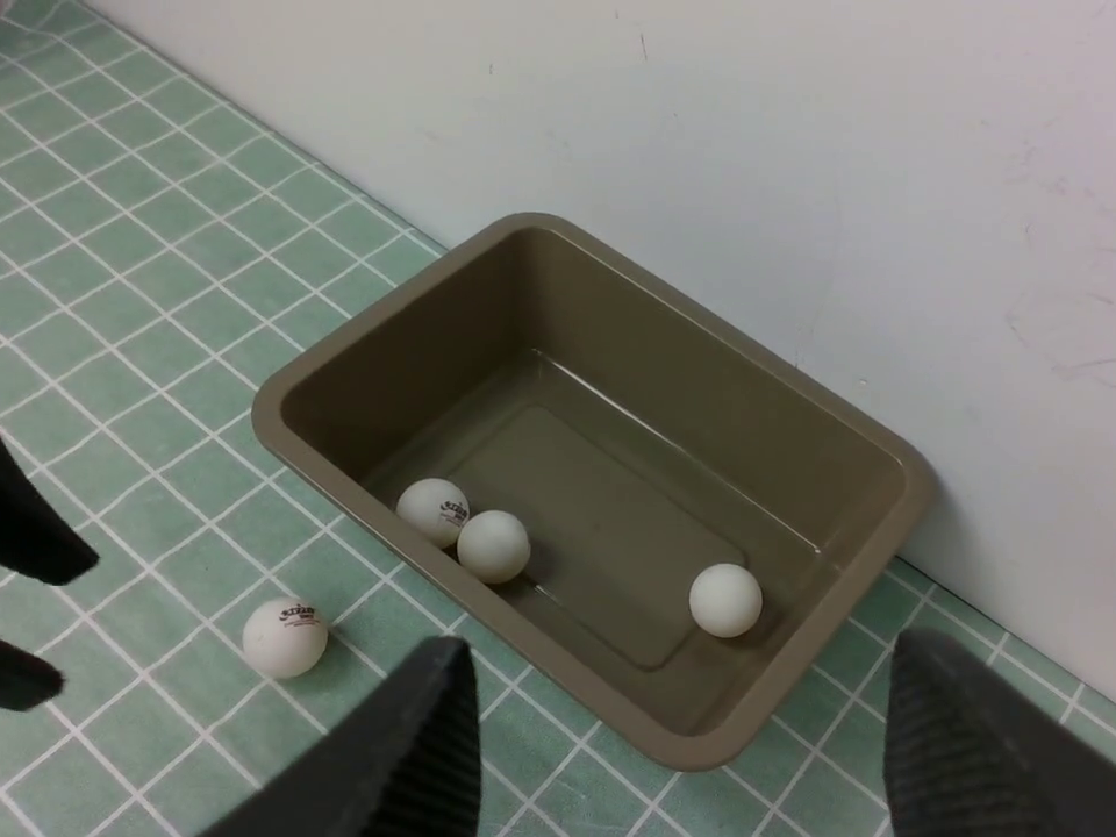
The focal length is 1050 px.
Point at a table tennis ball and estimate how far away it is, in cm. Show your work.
Location: (724, 588)
Endpoints: (689, 601), (762, 601)
Size in the image = 762 - 689 = 73 px
Physical size ≈ 3.9 cm
Depth = focal length · physical size / size in the image = 1050 · 3.9 / 73 = 56.1 cm
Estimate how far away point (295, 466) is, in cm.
51.7
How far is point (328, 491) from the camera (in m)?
0.51
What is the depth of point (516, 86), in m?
0.60
